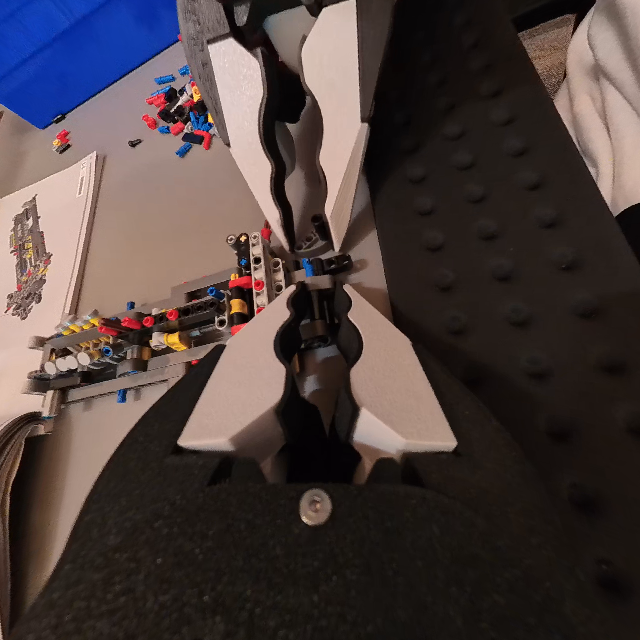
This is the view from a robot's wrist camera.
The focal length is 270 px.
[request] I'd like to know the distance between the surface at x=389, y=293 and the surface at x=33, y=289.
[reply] 31 cm.
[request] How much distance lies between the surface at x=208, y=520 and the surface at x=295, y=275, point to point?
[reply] 13 cm.
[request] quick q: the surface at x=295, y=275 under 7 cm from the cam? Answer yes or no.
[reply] No.
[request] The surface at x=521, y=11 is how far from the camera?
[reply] 21 cm.
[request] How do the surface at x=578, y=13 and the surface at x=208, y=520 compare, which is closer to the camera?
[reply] The surface at x=208, y=520.
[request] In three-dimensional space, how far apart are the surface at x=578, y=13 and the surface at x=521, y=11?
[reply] 5 cm.
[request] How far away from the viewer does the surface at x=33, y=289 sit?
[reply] 24 cm.
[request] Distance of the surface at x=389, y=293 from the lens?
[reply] 14 cm.
